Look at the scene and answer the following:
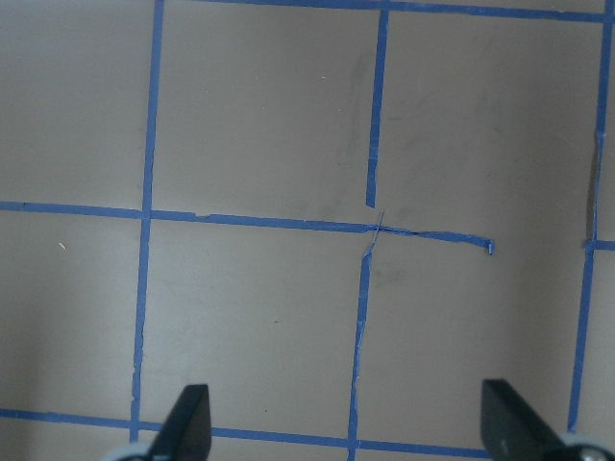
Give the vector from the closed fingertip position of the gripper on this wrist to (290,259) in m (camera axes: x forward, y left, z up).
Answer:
(0.328, 0.032, 0.028)

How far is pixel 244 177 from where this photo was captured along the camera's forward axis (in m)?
0.486

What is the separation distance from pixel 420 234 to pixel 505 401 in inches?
14.32

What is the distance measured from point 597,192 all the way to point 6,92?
0.652 m

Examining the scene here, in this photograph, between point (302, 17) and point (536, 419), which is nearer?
point (536, 419)

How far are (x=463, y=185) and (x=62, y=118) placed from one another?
0.443 metres

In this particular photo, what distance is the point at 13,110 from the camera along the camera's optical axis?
49.1 cm

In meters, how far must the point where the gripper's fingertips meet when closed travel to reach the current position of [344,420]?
0.369

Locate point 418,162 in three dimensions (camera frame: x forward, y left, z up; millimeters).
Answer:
(479, -118, 75)

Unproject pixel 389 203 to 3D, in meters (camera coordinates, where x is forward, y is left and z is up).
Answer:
(0.482, -0.087, 0.032)

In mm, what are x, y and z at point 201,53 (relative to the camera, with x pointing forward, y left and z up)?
(481, 116, 193)

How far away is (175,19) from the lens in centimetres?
48.0

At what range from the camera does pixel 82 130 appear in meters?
0.489

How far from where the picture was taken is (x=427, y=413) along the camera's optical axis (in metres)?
0.492

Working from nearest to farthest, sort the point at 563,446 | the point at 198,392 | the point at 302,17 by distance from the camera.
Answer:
the point at 563,446, the point at 198,392, the point at 302,17

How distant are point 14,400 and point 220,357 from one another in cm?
24.4

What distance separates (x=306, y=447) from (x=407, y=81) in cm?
41.7

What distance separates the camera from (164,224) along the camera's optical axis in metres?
0.491

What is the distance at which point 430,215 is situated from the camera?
482mm

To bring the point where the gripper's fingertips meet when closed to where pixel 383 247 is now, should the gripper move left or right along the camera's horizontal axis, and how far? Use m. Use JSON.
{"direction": "right", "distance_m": 0.069}

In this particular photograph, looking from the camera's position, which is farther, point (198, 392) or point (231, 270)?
point (231, 270)

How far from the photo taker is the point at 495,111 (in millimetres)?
474

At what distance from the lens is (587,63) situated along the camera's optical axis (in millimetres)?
468

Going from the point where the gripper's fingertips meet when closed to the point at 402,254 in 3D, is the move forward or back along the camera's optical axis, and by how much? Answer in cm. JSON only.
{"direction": "forward", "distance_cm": 32.4}

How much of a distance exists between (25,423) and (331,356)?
359mm

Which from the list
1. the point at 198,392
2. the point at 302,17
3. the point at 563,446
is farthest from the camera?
the point at 302,17

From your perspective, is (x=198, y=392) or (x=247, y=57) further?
(x=247, y=57)
